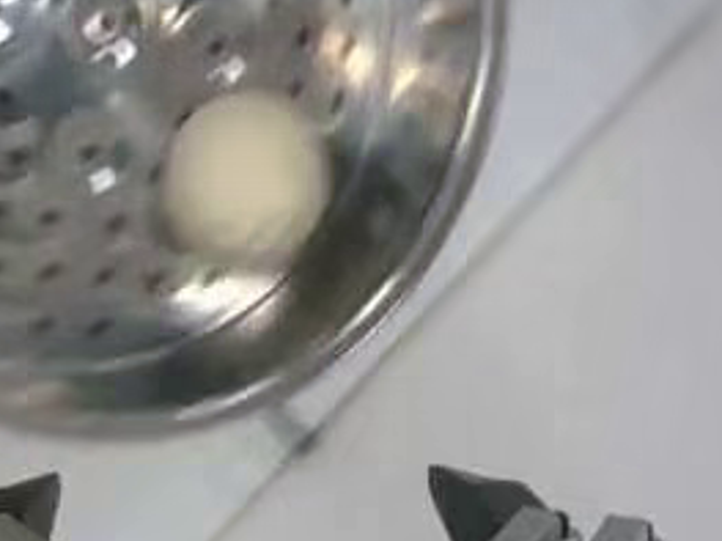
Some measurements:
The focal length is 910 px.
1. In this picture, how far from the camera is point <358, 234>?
It's 384 millimeters away.
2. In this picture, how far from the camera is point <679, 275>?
It's 664 millimeters away.
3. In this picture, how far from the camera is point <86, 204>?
It's 368 millimeters away.
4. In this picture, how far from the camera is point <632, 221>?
It's 687 millimeters away.
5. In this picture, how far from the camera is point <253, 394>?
It's 333 millimeters away.
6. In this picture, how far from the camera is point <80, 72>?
It's 356 millimeters away.
